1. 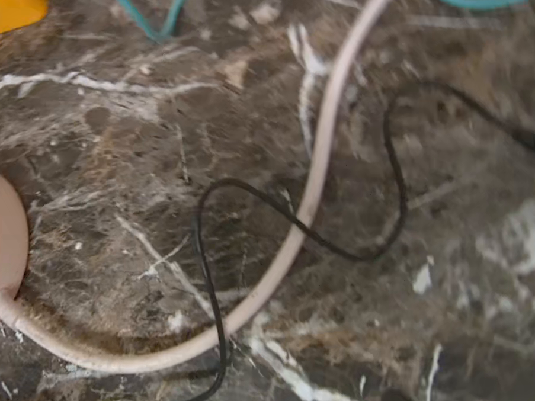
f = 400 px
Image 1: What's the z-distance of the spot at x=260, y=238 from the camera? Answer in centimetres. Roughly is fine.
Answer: 20 centimetres
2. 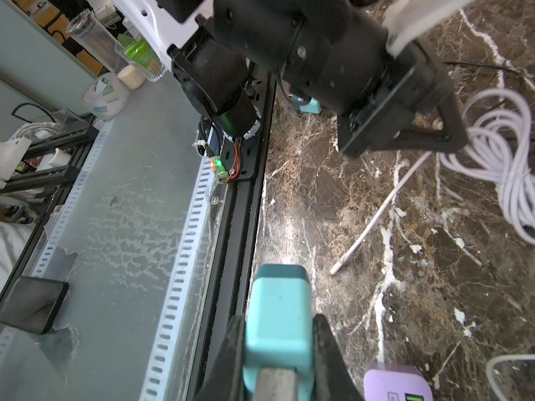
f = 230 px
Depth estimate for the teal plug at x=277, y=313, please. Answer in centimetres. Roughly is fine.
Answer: 8 centimetres
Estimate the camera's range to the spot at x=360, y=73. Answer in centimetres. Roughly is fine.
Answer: 14 centimetres
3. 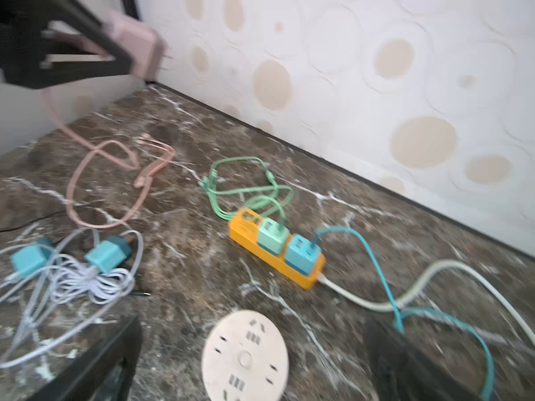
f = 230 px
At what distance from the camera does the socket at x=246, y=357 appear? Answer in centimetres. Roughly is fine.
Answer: 27 centimetres
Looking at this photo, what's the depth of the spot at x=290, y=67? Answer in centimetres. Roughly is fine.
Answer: 49 centimetres
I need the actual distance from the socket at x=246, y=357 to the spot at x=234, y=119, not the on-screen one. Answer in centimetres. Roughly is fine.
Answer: 53 centimetres
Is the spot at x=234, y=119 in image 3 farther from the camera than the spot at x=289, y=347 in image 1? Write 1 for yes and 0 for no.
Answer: 1
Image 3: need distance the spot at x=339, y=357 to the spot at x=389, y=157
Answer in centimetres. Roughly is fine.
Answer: 38 centimetres
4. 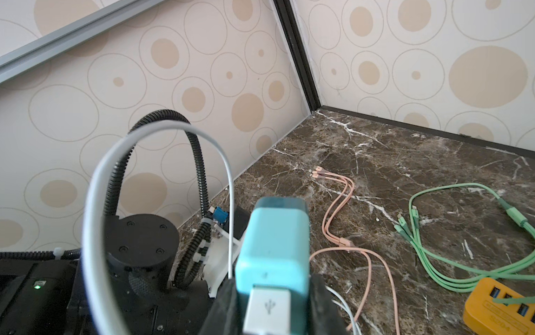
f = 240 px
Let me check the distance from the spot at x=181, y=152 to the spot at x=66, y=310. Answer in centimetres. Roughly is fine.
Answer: 46 centimetres
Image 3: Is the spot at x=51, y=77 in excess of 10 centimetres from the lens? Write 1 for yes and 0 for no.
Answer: 1
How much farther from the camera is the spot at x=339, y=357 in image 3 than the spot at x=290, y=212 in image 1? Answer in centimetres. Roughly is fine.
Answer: 11 centimetres
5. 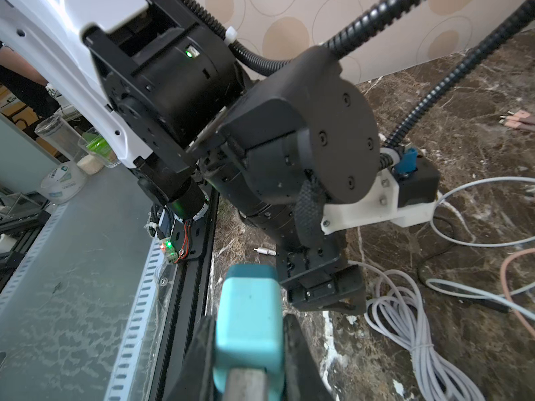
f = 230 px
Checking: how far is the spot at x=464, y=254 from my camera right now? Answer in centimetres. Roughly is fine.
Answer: 27 centimetres
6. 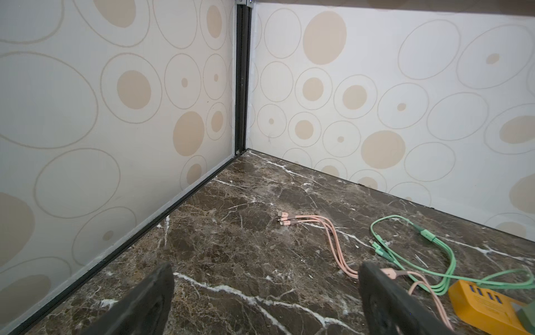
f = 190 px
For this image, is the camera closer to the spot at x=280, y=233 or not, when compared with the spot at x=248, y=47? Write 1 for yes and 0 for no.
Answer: 1
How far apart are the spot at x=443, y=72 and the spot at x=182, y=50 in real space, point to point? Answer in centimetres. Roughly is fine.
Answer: 56 centimetres
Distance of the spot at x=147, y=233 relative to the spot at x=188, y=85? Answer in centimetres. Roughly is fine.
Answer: 30 centimetres
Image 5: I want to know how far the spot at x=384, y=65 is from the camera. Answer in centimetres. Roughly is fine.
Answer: 55 centimetres
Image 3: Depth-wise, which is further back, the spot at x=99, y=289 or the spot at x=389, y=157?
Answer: the spot at x=389, y=157
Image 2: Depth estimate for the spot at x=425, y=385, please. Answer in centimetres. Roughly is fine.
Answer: 17 centimetres
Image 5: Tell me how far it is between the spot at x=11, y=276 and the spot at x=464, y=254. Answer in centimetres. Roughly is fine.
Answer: 84 centimetres
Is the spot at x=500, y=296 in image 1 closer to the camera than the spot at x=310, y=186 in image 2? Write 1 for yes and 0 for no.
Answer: 1
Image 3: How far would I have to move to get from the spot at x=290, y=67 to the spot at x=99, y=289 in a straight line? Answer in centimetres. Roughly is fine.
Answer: 52 centimetres
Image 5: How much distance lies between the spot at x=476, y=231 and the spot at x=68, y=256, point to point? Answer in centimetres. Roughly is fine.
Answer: 69 centimetres
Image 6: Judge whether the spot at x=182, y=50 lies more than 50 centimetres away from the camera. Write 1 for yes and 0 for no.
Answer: 0
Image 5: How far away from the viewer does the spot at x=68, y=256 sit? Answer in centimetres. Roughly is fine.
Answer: 45 centimetres
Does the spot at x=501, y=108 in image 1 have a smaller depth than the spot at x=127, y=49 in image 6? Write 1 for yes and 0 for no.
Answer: 1
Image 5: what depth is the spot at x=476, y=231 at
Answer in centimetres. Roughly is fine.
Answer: 28 centimetres
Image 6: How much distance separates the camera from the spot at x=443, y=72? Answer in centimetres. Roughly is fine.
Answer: 41 centimetres
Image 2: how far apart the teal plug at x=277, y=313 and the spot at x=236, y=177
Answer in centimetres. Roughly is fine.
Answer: 29 centimetres
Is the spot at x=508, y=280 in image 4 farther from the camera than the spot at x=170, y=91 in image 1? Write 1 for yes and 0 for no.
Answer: 1
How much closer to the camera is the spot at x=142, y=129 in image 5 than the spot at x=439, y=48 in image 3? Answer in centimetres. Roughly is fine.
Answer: 23 centimetres
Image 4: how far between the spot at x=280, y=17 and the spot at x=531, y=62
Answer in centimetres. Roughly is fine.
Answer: 52 centimetres
